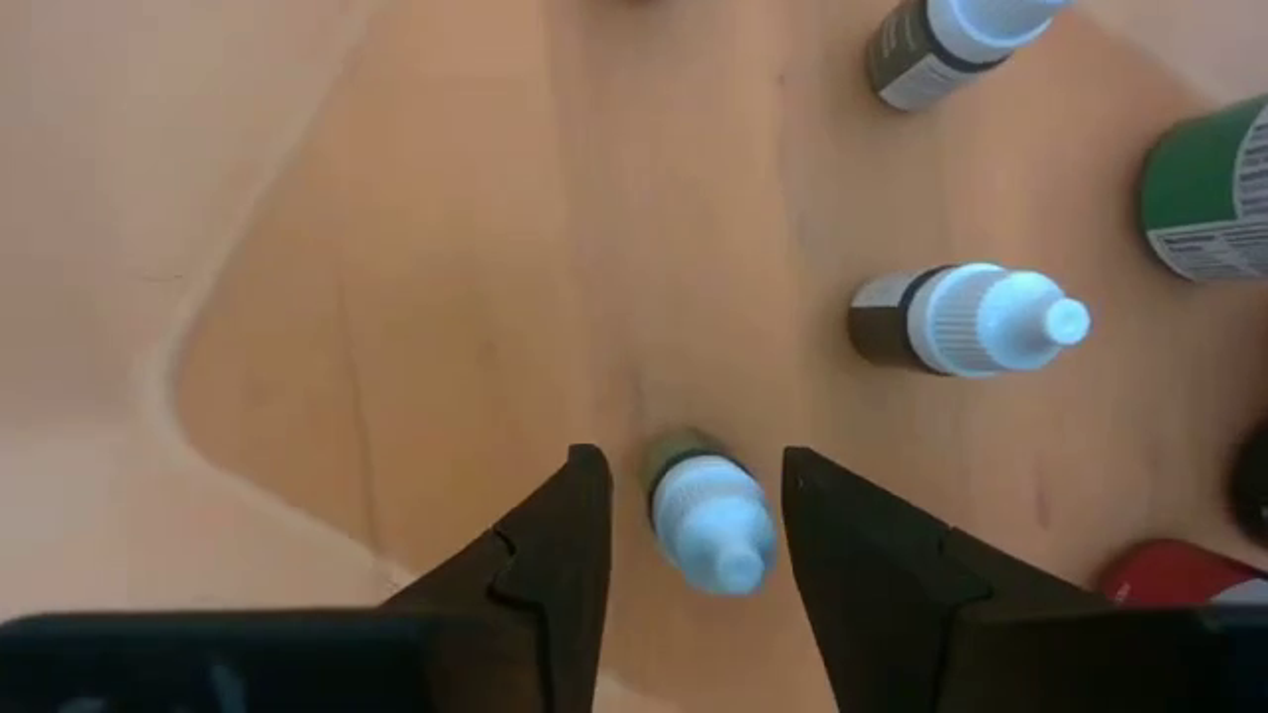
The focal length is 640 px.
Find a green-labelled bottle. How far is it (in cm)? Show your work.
Position in the image: (1211, 189)
Edge pixels: (1202, 117), (1202, 280)
Size in the image = 280 - 117 = 163 px
Real size: about 3.2 cm
Distance from the camera = focal length * real size / size in the image = 640 * 3.2 / 163 = 12.6 cm
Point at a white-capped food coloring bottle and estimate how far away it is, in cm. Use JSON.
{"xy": [708, 523], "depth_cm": 9.1}
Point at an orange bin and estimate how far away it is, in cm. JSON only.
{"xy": [397, 298], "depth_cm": 12.2}
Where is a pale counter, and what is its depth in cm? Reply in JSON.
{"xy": [119, 119], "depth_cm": 11.6}
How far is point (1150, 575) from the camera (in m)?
0.133
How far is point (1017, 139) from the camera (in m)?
0.129
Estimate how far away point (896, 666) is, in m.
0.069
